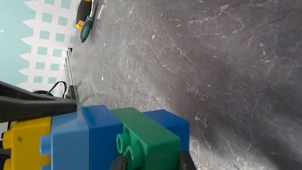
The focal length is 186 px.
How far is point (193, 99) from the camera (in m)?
0.15
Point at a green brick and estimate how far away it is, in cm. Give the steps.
Location: (157, 149)
Opposite edges: (127, 162), (179, 155)
Apparent span = √((179 - 127)² + (162 - 155)²) = 52 px
True span ≈ 2.4 cm
Depth = focal length · true span / apparent span = 186 · 2.4 / 52 = 8.6 cm
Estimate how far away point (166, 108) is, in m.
0.18
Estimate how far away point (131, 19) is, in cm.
26.3
